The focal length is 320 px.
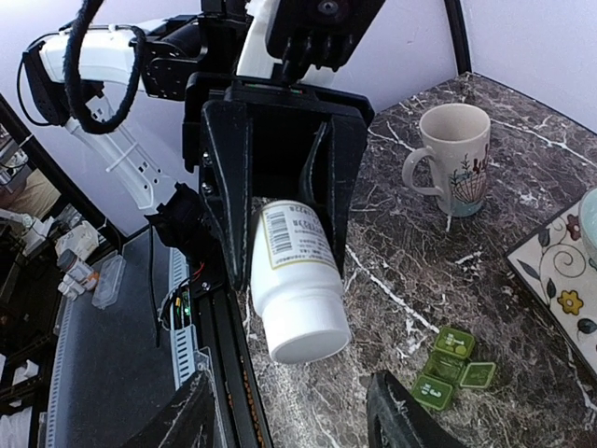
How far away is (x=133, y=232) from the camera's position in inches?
29.57

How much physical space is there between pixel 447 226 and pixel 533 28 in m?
0.471

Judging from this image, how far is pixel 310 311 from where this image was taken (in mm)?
96

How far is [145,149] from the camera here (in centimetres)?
63.8

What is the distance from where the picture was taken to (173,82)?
228mm

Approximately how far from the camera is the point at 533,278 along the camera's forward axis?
29.7cm

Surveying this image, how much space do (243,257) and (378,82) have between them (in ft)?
2.289

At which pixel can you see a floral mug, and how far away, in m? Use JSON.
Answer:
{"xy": [452, 159], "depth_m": 0.340}

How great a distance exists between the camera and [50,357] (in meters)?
0.565

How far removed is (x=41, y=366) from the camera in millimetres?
555

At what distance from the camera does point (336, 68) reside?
0.400 feet

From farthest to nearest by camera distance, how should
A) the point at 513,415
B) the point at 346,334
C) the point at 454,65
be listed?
the point at 454,65
the point at 513,415
the point at 346,334

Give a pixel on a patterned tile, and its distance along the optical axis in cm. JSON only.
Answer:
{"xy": [561, 280], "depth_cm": 28.1}

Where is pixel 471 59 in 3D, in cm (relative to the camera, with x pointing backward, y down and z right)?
(-66.1, -42.9, 47.2)

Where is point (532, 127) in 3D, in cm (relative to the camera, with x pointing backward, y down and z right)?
(-46.0, -18.2, 45.3)

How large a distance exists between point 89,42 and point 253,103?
0.800 feet

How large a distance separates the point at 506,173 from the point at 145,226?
0.788 m

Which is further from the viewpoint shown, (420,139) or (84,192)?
(84,192)

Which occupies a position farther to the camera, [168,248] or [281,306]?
[168,248]
